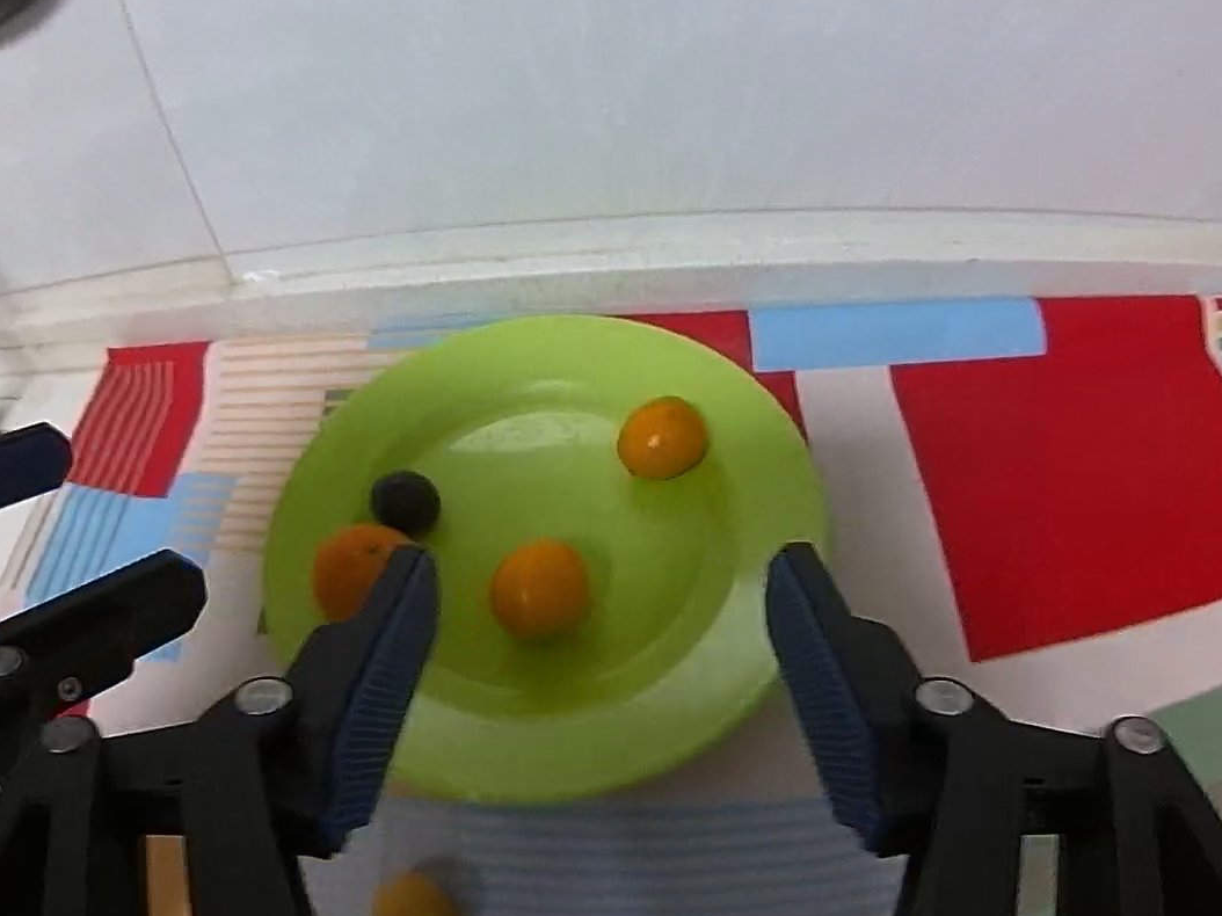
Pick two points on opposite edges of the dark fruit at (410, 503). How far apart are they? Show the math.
Actual span ≈ 2.9 cm
Edge pixels: (372, 485), (439, 517)
Apparent span = sqrt((439 - 372)^2 + (517 - 485)^2) = 74 px
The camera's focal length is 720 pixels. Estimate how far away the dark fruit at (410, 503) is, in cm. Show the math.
Distance = focal length * actual span / apparent span = 720 * 2.9 / 74 = 28.2 cm
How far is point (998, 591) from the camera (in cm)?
23.5
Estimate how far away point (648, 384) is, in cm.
31.1
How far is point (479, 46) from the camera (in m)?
0.268
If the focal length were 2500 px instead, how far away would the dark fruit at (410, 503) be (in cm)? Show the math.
Distance = focal length * actual span / apparent span = 2500 * 2.9 / 74 = 98.0 cm
